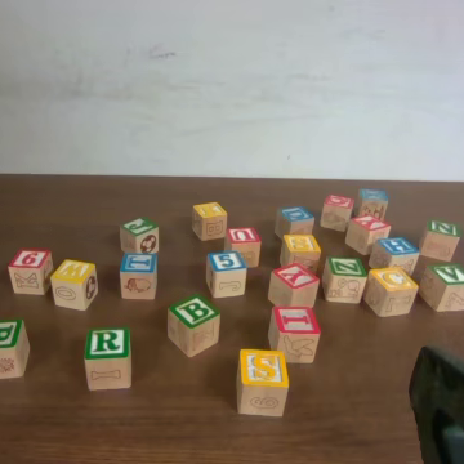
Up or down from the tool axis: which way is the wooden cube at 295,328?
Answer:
Down.
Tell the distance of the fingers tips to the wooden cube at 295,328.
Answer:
~23.3 centimetres.
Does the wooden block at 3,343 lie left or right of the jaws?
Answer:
Left.
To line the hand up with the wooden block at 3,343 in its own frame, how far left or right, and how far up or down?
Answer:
12.3 centimetres to the left and 12.5 centimetres down.
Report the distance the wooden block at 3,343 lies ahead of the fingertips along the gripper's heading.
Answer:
~15.6 centimetres.
